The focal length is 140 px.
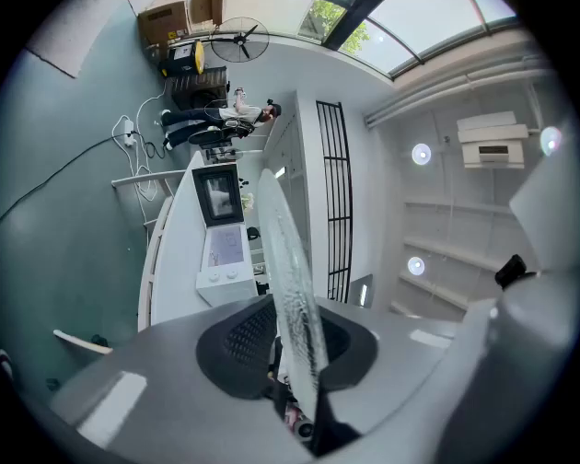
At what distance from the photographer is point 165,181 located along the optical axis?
768 mm

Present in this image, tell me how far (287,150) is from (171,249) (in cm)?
400.2

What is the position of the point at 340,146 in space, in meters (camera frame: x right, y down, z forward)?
(1.255, -2.109, 3.016)

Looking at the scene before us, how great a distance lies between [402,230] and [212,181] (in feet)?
15.796

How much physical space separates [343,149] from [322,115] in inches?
39.43

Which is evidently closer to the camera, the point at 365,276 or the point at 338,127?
the point at 338,127

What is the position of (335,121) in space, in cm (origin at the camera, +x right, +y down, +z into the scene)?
(117.1, -278.0, 287.0)

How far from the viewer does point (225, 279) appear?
0.509 meters

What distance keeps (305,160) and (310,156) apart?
0.154 meters

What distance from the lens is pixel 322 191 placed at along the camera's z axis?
9.519 ft

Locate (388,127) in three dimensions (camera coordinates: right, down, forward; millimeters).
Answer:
(3027, -3150, 3083)

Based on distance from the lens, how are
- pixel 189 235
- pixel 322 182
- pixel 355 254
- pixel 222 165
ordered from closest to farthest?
pixel 189 235, pixel 222 165, pixel 322 182, pixel 355 254

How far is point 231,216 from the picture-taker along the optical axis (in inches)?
31.14

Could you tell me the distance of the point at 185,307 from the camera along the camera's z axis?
14.26 inches

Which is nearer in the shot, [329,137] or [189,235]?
[189,235]

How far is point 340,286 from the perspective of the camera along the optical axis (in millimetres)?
3722

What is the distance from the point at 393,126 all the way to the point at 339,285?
5.062 m

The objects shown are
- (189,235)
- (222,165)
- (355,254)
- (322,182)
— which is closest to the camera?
(189,235)

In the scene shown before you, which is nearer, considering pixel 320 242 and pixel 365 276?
pixel 320 242

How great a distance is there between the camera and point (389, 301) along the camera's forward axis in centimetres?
401.1

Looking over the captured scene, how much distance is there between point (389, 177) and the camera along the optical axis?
346.0 centimetres

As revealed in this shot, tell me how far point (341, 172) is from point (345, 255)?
2.144 metres

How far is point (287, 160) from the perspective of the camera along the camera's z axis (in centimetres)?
370.4
